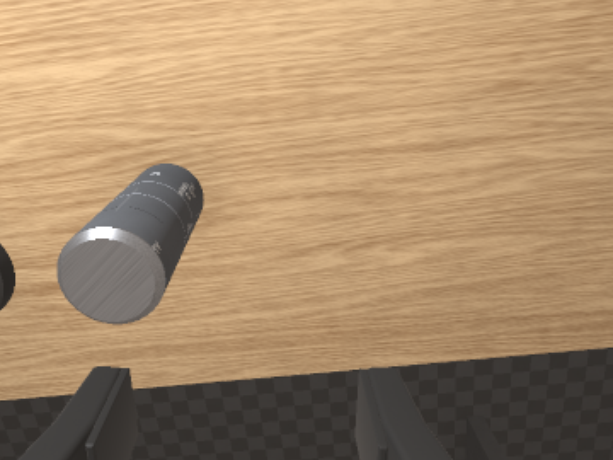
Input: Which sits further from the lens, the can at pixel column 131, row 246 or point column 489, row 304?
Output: Point column 489, row 304.
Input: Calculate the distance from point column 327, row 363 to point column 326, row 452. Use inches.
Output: 52.7 in.
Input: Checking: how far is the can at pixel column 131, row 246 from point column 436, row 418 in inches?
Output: 61.2 in.
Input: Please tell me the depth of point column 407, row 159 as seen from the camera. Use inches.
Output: 13.3 in.
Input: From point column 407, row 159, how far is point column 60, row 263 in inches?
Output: 9.5 in.
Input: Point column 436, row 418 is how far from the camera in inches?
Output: 61.1 in.
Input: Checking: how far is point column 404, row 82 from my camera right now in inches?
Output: 12.5 in.
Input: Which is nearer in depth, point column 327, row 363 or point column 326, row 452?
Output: Point column 327, row 363.
